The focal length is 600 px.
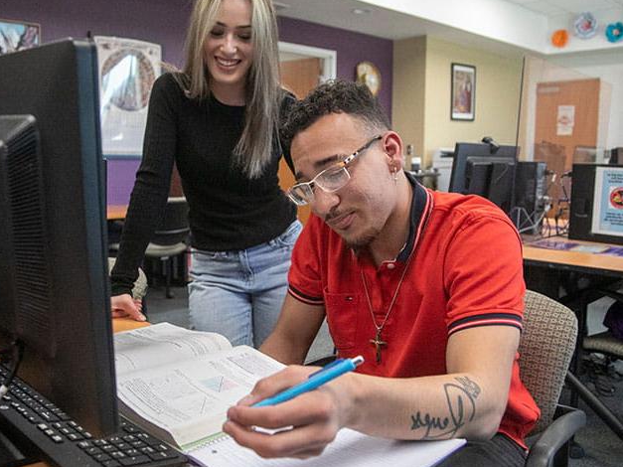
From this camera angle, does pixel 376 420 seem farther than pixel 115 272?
No

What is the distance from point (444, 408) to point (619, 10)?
8.29 m

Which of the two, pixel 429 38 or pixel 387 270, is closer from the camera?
pixel 387 270

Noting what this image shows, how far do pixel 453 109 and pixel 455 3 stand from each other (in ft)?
4.73

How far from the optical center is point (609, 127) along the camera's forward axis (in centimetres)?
822

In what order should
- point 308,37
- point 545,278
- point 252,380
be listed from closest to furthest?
1. point 252,380
2. point 545,278
3. point 308,37

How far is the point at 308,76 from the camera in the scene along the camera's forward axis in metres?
6.82

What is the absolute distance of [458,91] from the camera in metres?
7.58

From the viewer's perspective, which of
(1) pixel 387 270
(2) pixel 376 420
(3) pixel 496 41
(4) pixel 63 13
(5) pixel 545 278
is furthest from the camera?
(3) pixel 496 41

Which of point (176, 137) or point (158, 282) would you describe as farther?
point (158, 282)

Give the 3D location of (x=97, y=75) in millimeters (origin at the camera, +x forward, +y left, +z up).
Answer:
(501, 181, 134)

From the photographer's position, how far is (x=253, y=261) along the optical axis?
1620 millimetres

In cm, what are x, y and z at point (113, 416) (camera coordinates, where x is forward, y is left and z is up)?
(57, 19, -18)

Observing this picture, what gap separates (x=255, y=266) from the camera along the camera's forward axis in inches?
63.9

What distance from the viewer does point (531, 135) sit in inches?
331

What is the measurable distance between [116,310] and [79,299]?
865 millimetres

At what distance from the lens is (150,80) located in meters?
5.00

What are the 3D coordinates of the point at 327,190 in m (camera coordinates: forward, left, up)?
(1.09, -0.03, 0.08)

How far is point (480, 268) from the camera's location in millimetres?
999

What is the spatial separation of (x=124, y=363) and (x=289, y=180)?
3172 mm

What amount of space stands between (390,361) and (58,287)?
723 millimetres

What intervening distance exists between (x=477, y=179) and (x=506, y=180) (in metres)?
0.34

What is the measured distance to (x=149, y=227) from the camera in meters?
1.48
